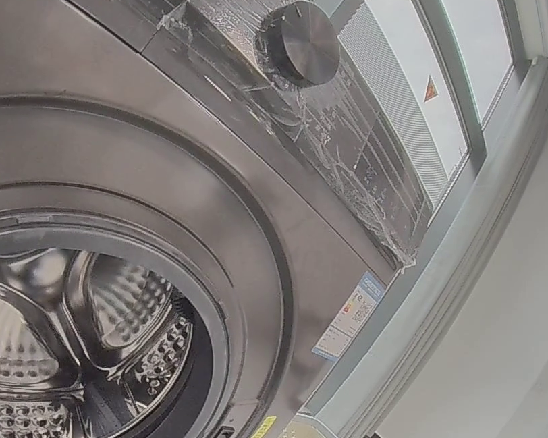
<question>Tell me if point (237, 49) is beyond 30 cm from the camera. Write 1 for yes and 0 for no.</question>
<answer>0</answer>
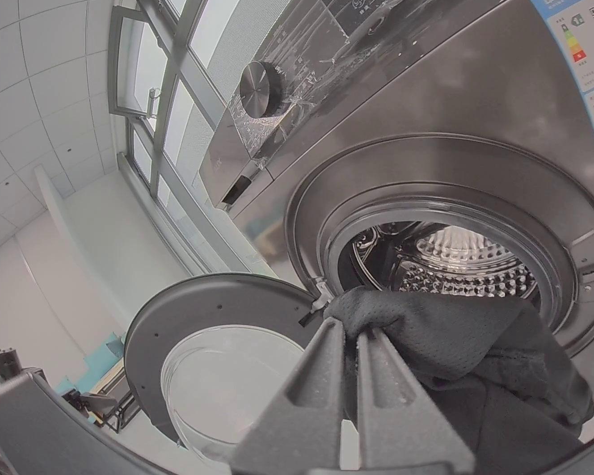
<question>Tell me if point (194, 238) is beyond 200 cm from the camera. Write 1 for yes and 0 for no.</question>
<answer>1</answer>
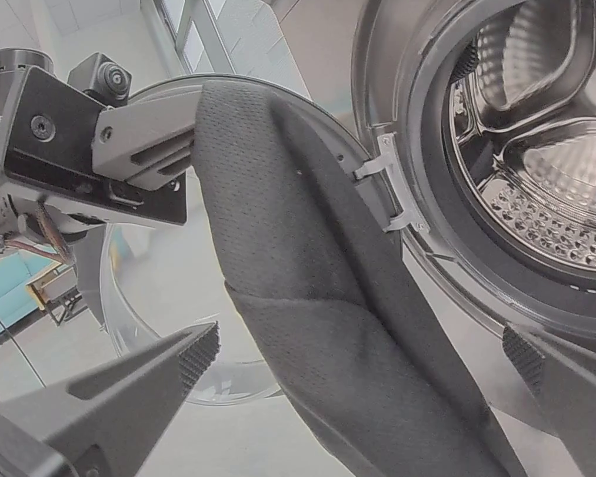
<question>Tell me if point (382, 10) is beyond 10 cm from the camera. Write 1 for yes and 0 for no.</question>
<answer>1</answer>
